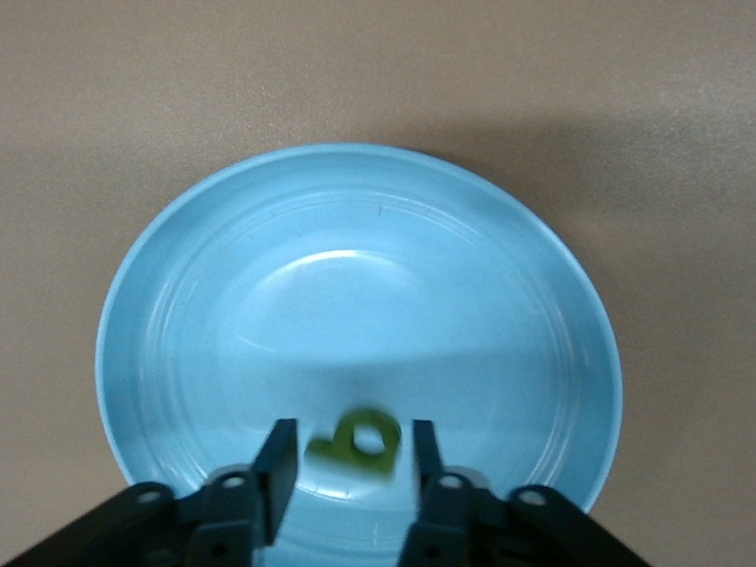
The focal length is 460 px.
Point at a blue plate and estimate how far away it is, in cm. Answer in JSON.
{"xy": [324, 280], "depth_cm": 18.1}
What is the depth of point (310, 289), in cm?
18.2
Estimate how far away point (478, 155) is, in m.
0.17
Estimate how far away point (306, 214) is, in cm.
17.0
